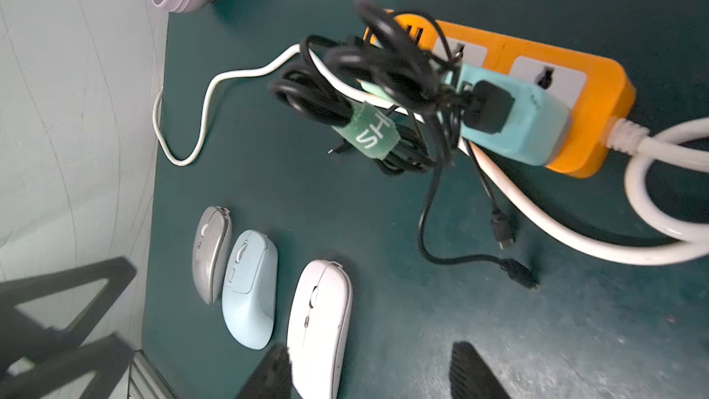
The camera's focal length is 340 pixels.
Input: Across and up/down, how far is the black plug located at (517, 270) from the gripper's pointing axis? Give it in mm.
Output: It's 83 millimetres right and 42 millimetres down in the gripper's frame.
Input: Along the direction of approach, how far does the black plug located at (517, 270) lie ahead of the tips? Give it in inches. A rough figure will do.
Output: 3 inches.
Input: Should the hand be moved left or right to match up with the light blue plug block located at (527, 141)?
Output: I'm going with right.
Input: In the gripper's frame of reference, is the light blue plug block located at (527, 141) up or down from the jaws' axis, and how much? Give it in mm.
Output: The gripper should go 41 millimetres up.
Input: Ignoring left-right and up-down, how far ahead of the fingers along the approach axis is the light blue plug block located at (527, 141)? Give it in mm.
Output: I'd say 54 millimetres.
